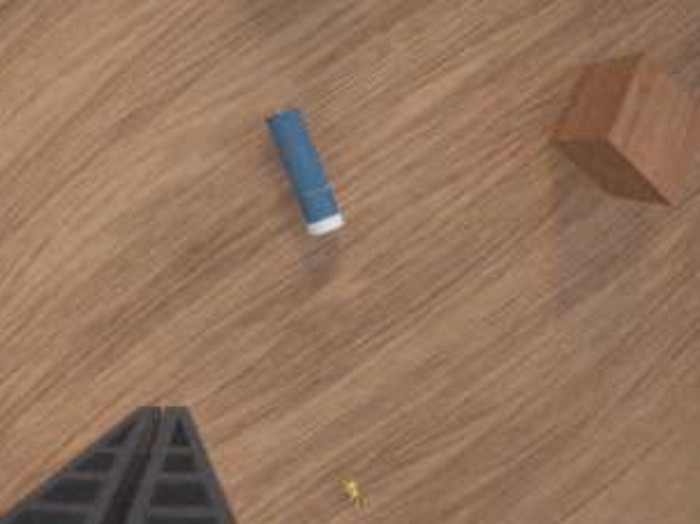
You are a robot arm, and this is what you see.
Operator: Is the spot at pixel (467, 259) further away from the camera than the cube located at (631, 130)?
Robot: Yes
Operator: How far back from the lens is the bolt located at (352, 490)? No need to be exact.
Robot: 309 millimeters
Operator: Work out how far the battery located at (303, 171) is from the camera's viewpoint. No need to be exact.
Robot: 260 millimeters
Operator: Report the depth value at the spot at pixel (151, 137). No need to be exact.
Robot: 260 millimeters
